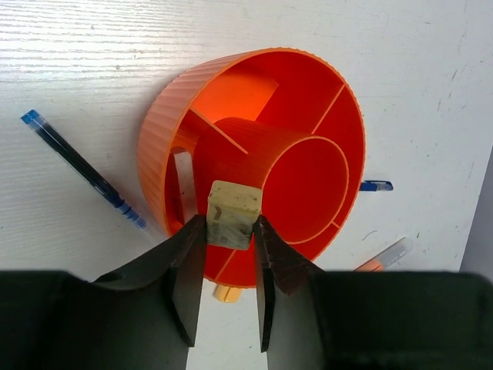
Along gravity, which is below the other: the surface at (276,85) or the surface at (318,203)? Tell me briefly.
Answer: The one that's lower is the surface at (276,85).
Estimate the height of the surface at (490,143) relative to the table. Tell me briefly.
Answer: Relative to the table, the height of the surface at (490,143) is 0 mm.
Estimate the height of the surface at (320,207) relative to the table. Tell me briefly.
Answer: The surface at (320,207) is 107 mm above the table.
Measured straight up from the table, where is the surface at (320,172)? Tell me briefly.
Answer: Relative to the table, the height of the surface at (320,172) is 102 mm.
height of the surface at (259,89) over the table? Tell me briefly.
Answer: The surface at (259,89) is 19 mm above the table.
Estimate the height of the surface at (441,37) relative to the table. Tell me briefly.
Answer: The surface at (441,37) is 0 mm above the table.
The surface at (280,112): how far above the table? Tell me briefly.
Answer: Relative to the table, the height of the surface at (280,112) is 41 mm.
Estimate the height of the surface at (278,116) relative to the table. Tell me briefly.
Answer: Measured up from the table, the surface at (278,116) is at 41 mm.
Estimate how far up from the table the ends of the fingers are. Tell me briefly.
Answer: The tool tip's height over the table is 117 mm.
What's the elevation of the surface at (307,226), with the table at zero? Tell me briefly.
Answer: Relative to the table, the height of the surface at (307,226) is 109 mm.
